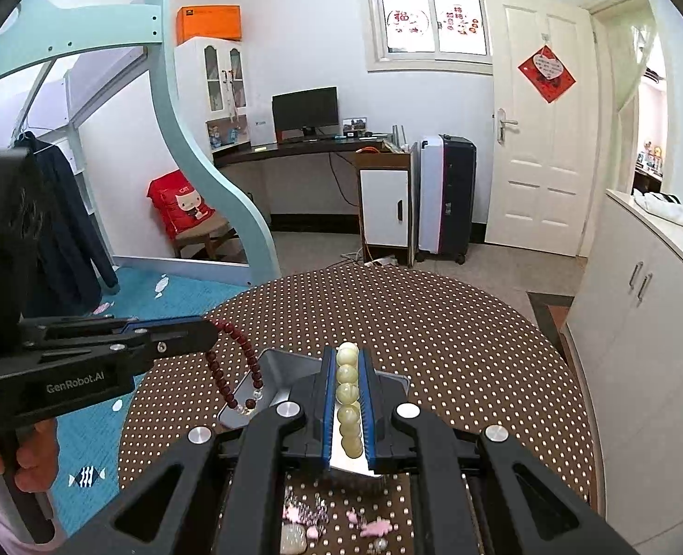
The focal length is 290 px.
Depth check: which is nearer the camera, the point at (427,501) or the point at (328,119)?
The point at (427,501)

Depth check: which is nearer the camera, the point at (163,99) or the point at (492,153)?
The point at (163,99)

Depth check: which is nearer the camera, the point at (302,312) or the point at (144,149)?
The point at (302,312)

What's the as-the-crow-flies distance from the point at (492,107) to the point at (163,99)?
1.9 metres

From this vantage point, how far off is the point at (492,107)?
1.5 metres

